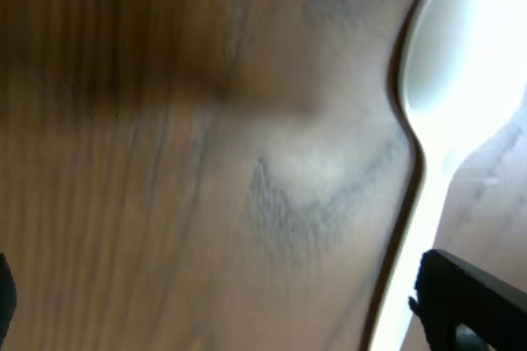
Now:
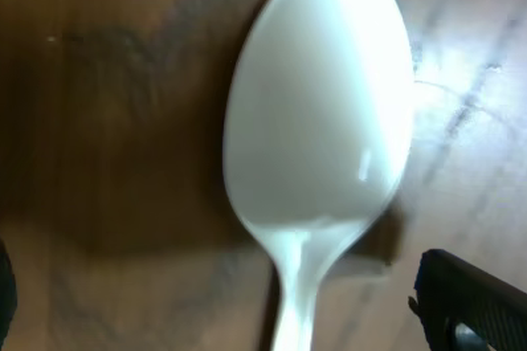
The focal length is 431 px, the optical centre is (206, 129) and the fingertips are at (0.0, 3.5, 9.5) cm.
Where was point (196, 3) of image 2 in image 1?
out of view
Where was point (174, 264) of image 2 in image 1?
[346, 154]
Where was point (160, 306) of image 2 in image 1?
[329, 188]
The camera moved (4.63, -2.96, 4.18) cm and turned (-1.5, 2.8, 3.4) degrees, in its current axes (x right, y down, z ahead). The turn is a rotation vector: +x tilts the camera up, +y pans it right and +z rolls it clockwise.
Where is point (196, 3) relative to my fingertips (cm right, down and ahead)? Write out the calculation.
Match in image 1: out of view, so can't triangulate
Depth by eye ~ 7.8 cm
Right of the camera = (x - centre x) * depth / focal length = (196 - 206) * 7.8 / 431 = -0.2 cm
Down from the camera = (y - centre y) * depth / focal length = (3 - 129) * 7.8 / 431 = -2.3 cm
From the fingertips = (right, down, depth) - fingertips = (-0.2, -2.3, 7.8) - (0.0, 3.5, 9.5) = (-0.2, -5.8, -1.7) cm
Between the fingers? no
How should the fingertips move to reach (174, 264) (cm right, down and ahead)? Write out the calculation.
Match in image 1: (346, 154)
Lens distortion: small
Without the rotation = (346, 154) rotated by (1.5, -2.8, -3.4) degrees = (324, 135)
Disparity in x = 324 - 174 = 150 px
Pixels from centre = 324 - 206 = 118 px
Depth = (focal length * move right - pixels from centre * move ahead) / disparity = (431 * 4.63 - 118 * 4.18) / 150 = (1995.53 - 493.24) / 150 = 1502.29 / 150 = 10.0 cm
Right of the camera = (x - centre x) * depth / focal length = (174 - 206) * 10.0 / 431 = -0.7 cm
Down from the camera = (y - centre y) * depth / focal length = (264 - 129) * 10.0 / 431 = 3.1 cm
From the fingertips = (right, down, depth) - fingertips = (-0.7, 3.1, 10.0) - (0.0, 3.5, 9.5) = (-0.7, -0.4, 0.5) cm
Between the fingers? maybe
